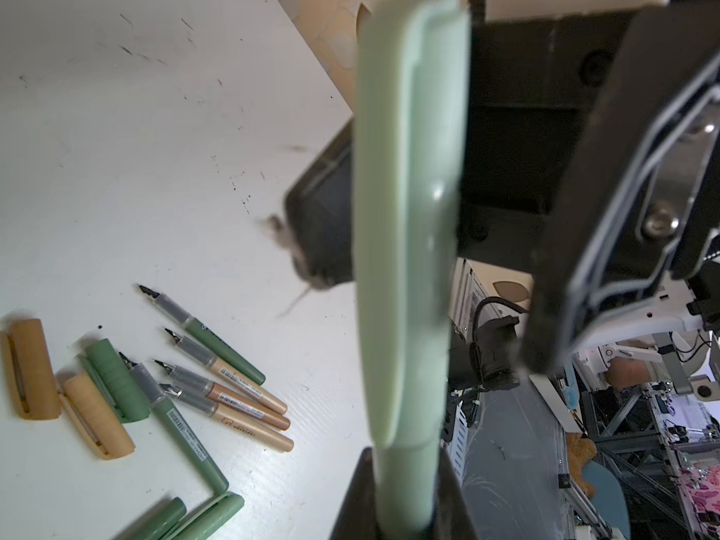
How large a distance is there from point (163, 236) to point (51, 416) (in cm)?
14.2

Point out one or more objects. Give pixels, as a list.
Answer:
- pale mint pen cap (409, 201)

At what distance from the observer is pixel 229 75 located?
17.61 inches

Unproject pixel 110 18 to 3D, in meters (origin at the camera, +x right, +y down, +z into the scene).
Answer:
(-0.231, -0.222, 0.361)

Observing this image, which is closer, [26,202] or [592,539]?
[26,202]

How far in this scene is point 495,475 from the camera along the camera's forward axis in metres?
0.562

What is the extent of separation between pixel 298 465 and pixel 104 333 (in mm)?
189

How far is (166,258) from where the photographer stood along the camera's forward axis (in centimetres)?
31.8

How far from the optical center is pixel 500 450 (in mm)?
605

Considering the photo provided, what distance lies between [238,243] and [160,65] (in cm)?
18.8

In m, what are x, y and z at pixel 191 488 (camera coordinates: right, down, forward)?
(-0.120, 0.149, 0.272)

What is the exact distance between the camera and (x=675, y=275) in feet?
0.314

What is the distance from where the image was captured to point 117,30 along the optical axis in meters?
0.363

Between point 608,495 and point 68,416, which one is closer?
point 68,416

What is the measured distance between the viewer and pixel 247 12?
517 mm

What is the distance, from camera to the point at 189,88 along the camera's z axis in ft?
1.306

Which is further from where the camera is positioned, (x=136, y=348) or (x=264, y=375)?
(x=264, y=375)

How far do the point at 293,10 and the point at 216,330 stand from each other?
22.94 inches
